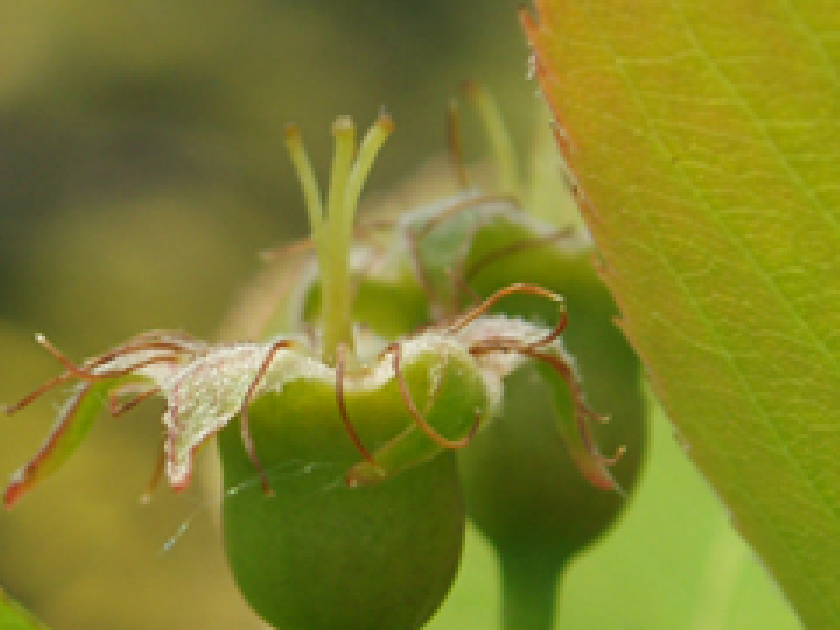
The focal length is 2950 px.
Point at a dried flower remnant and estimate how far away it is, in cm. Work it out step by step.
Position in the image: (327, 358)
Opposite edges: (12, 407), (558, 330)
Size in pixels = √((558 − 12)² + (407 − 330)²) = 551 px
Physical size ≈ 1.4 cm
Depth = focal length × physical size / size in pixels = 2950 × 1.4 / 551 = 7.5 cm
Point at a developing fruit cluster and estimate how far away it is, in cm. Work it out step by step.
Position in the image: (386, 407)
Opposite edges: (8, 498), (624, 344)
Size in pixels = √((624 − 8)² + (498 − 344)²) = 635 px
Physical size ≈ 1.7 cm
Depth = focal length × physical size / size in pixels = 2950 × 1.7 / 635 = 7.9 cm
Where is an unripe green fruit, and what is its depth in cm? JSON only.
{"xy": [540, 435], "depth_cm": 8.4}
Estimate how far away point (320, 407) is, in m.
0.075
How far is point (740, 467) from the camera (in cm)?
7.1
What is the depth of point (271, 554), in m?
0.075
